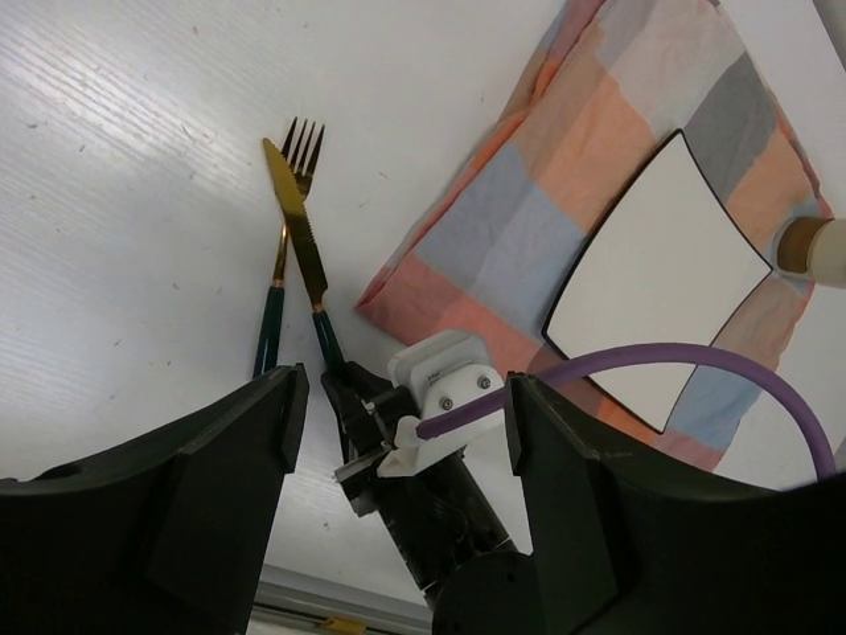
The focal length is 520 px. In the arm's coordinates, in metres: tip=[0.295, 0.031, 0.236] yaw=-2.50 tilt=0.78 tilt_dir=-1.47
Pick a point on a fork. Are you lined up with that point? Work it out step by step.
Fork: pixel (304, 172)
Spot straight below the gripper: (263, 274)
Offset right in the image ≈ 0.030 m
Offset up in the image ≈ 0.065 m
Image right, in the arm's axes = (cos(yaw), sin(yaw)) = (cos(-2.50), sin(-2.50)) = (-0.801, -0.598)
Image up, in the arm's axes = (-sin(yaw), cos(yaw)) = (0.598, -0.801)
Move = offset right × image right + offset up × image up = 0.030 × (-0.801, -0.598) + 0.065 × (0.598, -0.801) = (0.015, -0.070) m
Target = tip + move = (0.295, 0.031) + (0.015, -0.070) = (0.310, -0.039) m
Length of the move = √(0.015² + (-0.070)²) = 0.072 m
Lined up (within 0.02 m)? 0.072 ≥ 0.02, so no
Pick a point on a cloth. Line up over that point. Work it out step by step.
Cloth: pixel (624, 72)
Spot straight below the gripper: (263, 274)
Offset right in the image ≈ 0.278 m
Offset up in the image ≈ 0.145 m
Image right, in the arm's axes = (cos(yaw), sin(yaw)) = (cos(-2.50), sin(-2.50)) = (-0.801, -0.598)
Image up, in the arm's axes = (-sin(yaw), cos(yaw)) = (0.598, -0.801)
Move = offset right × image right + offset up × image up = 0.278 × (-0.801, -0.598) + 0.145 × (0.598, -0.801) = (-0.136, -0.282) m
Target = tip + move = (0.295, 0.031) + (-0.136, -0.282) = (0.159, -0.251) m
Length of the move = √((-0.136)² + (-0.282)²) = 0.313 m
Lined up already (within 0.02 m)? 0.313 ≥ 0.02, so no
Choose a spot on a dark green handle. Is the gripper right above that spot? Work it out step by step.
Dark green handle: pixel (271, 320)
Spot straight below the gripper: (263, 274)
Offset right in the image ≈ 0.002 m
Offset up in the image ≈ -0.030 m
Image right, in the arm's axes = (cos(yaw), sin(yaw)) = (cos(-2.50), sin(-2.50)) = (-0.801, -0.598)
Image up, in the arm's axes = (-sin(yaw), cos(yaw)) = (0.598, -0.801)
Move = offset right × image right + offset up × image up = 0.002 × (-0.801, -0.598) + (-0.030) × (0.598, -0.801) = (-0.020, 0.023) m
Target = tip + move = (0.295, 0.031) + (-0.020, 0.023) = (0.275, 0.054) m
Length of the move = √((-0.020)² + 0.023²) = 0.030 m
Lined up (within 0.02 m)? 0.030 ≥ 0.02, so no
